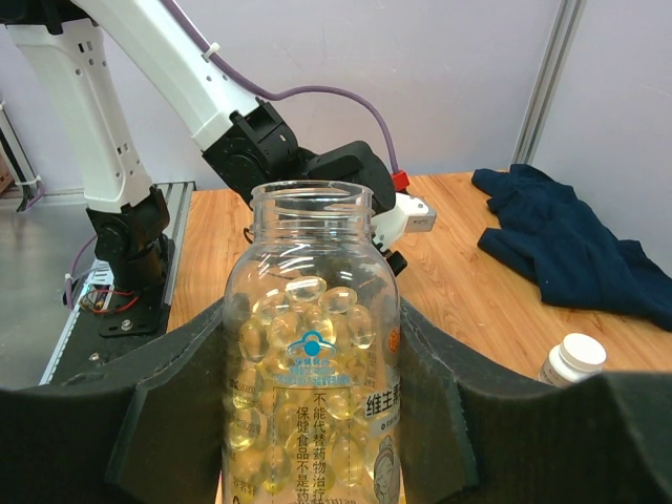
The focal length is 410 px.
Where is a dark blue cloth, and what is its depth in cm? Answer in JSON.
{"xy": [551, 238], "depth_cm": 64.4}
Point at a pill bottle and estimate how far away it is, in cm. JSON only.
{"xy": [311, 398], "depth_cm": 9.4}
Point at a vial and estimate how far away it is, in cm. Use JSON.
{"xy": [574, 359], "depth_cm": 39.7}
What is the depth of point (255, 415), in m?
0.097
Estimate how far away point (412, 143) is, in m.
0.868
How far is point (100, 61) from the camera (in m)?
0.406
